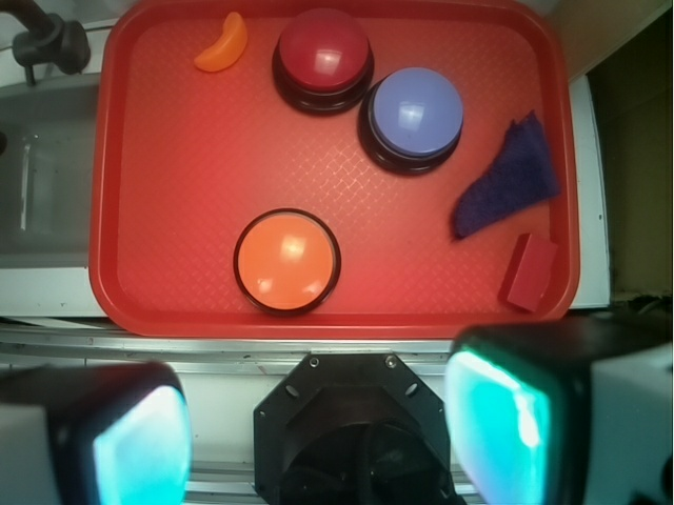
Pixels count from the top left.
(1) Tell me the distance from the viewpoint to the small orange crescent @ (223, 47). Tell me briefly.
Solution: 29.1 centimeters from the camera.
(2) Checking: how far is the red tray @ (167, 211) from my camera right now? Tell me briefly.
Solution: 29.4 centimeters, roughly.
(3) Am I right that the surface at (398, 55) is closer to the camera than the orange button @ (285, 260), or not? True or false?
Solution: False.
(4) Range to the surface at (579, 290)? Tell me briefly.
Solution: Estimated at 29.2 centimeters.
(5) What distance separates the surface at (224, 379) from the camera? Tell me briefly.
Solution: Depth: 28.3 centimeters.
(6) How far away does the red dome button @ (323, 52) sit from the point where this was shot? Tell me briefly.
Solution: Roughly 26.8 centimeters.
(7) the depth at the red block @ (530, 274)? Tell me briefly.
Solution: Depth: 28.4 centimeters.
